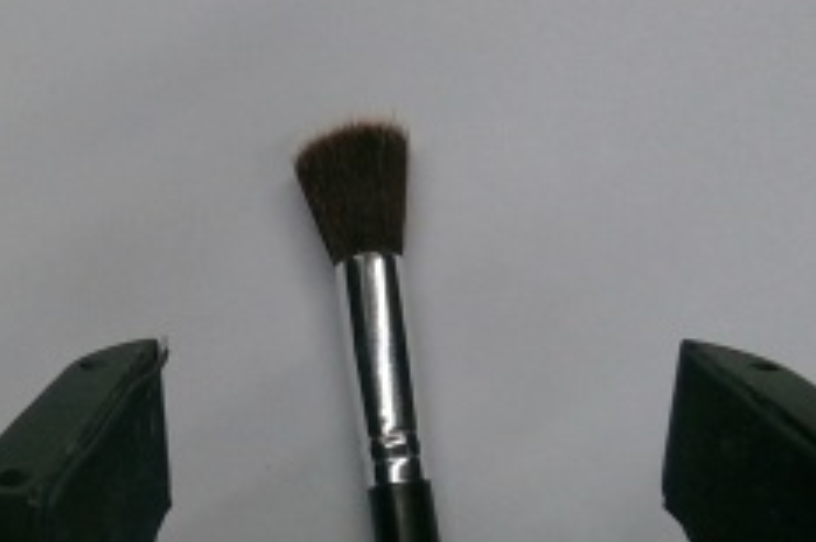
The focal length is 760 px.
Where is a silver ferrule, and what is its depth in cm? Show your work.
Pixel: (369, 288)
Edge pixels: (365, 253), (392, 482)
Size in pixels = √((392 - 365)² + (482 - 253)²) = 231 px
Real size ≈ 4.7 cm
Depth = focal length · real size / size in pixels = 760 · 4.7 / 231 = 15.5 cm
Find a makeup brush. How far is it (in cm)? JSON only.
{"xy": [355, 162], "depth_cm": 16.2}
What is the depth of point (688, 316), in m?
0.16
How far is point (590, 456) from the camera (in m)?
0.15
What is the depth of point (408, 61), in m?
0.18
